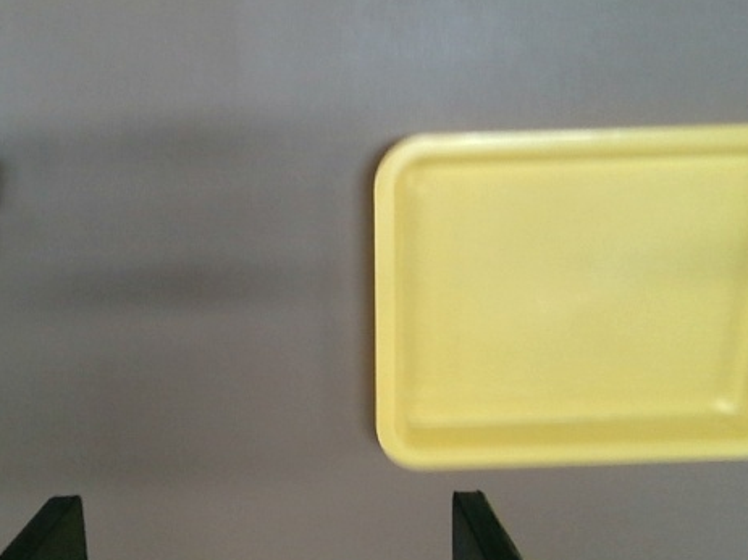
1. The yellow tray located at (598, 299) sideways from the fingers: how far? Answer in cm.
Estimate: 24.0 centimetres right.
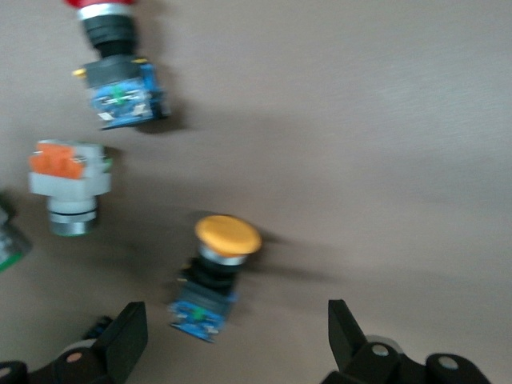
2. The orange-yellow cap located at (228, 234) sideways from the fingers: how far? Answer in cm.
Estimate: 0.7 centimetres left.
